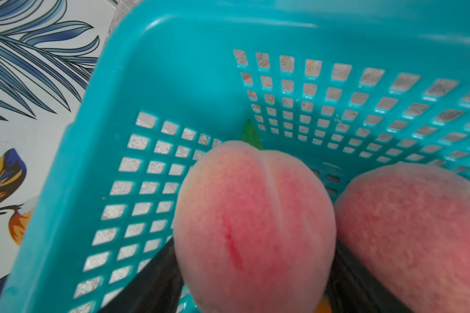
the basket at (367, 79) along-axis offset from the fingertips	0.018 m
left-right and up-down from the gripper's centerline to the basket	0.047 m to the right / 0.073 m up
